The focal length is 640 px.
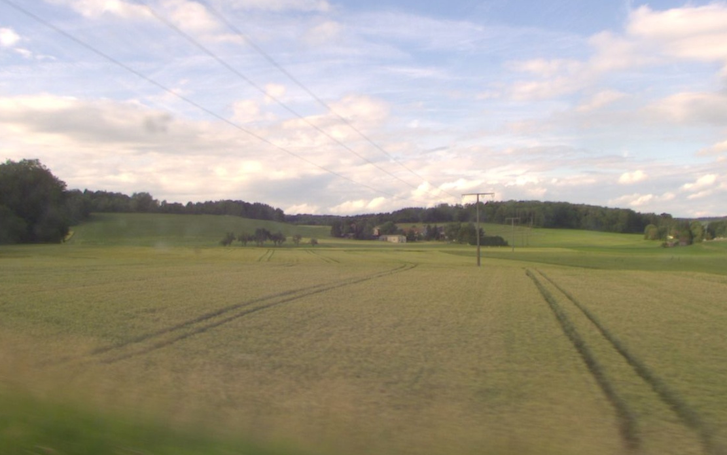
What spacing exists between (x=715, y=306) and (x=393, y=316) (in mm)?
27230

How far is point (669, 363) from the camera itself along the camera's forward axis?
2758 cm

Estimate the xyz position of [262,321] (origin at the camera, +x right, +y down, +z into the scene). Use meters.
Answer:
(-5.77, 5.14, 35.95)

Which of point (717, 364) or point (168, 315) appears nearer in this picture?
point (717, 364)

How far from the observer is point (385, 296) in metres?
51.0

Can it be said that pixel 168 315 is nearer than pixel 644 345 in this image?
No

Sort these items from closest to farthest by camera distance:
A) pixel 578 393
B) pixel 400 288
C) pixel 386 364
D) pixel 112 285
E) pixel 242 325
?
pixel 578 393, pixel 386 364, pixel 242 325, pixel 112 285, pixel 400 288

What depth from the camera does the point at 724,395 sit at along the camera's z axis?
73.6 feet

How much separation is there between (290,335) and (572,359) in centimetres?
1347

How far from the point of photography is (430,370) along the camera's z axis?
2545 centimetres

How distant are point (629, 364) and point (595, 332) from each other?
7.54 meters

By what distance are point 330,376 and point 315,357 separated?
3646 millimetres

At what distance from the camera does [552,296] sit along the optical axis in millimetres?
54300

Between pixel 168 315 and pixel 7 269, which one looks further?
pixel 7 269

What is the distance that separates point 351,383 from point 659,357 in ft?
46.7

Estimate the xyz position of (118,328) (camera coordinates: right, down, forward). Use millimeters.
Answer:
(-13268, 5245, 33595)

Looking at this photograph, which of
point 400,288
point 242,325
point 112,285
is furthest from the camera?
point 400,288

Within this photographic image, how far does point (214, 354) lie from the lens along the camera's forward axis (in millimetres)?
27402

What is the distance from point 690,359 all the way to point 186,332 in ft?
77.7

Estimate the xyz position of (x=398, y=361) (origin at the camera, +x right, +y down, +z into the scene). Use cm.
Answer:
(140, 536, 2660)

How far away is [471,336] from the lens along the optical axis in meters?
32.7

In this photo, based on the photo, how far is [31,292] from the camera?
4773 centimetres

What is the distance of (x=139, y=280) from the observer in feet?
201
